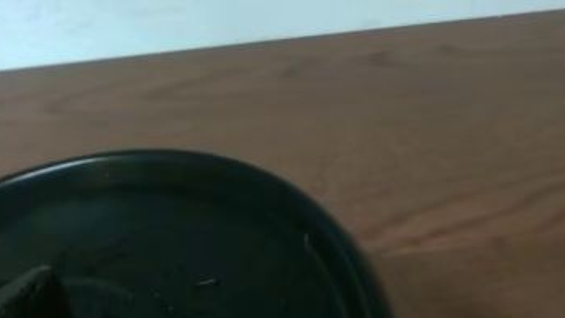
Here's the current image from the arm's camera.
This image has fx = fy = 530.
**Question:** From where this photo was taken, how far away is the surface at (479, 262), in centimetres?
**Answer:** 31.0

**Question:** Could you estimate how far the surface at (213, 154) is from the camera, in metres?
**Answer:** 0.404

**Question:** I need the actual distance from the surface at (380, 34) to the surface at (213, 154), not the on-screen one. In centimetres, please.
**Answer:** 27.7

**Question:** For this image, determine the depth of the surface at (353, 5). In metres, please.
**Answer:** 0.576

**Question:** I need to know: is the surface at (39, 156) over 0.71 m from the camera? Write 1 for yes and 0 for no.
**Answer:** 0

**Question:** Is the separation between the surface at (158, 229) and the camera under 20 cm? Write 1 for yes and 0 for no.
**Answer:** 0

